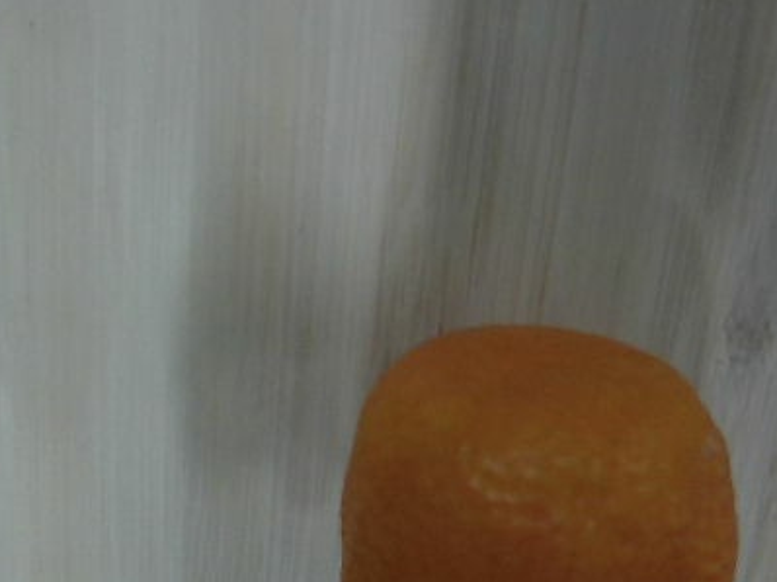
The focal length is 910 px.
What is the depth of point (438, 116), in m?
0.180
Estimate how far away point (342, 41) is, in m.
0.175
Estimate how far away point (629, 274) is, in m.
0.194
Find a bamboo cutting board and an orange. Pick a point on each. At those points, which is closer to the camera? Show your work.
Bamboo cutting board: at (270, 112), depth: about 17.7 cm
Orange: at (539, 506), depth: about 13.5 cm
Comparison: 13.5 < 17.7
Closer: orange
